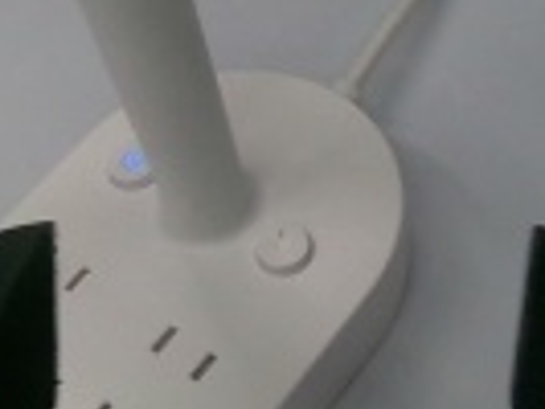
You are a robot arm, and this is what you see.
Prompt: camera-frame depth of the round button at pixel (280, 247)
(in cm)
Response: The camera is 22.5 centimetres from the round button at pixel (280, 247).

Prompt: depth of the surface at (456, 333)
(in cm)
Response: The camera is 24.0 centimetres from the surface at (456, 333).

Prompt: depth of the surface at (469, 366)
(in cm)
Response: The camera is 23.4 centimetres from the surface at (469, 366).

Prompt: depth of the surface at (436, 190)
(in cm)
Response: The camera is 26.8 centimetres from the surface at (436, 190).

